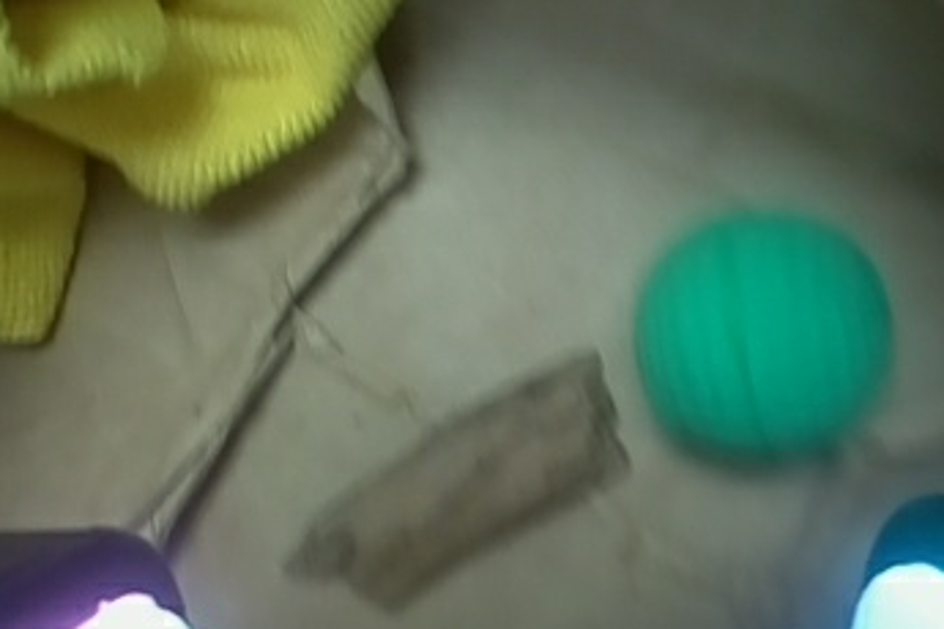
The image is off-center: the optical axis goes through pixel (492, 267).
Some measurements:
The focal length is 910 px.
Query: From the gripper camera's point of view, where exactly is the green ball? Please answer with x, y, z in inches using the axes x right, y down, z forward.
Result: [1.8, 0.4, 6.1]
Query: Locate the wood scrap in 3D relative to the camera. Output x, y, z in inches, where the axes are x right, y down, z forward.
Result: [-0.2, 1.5, 6.4]
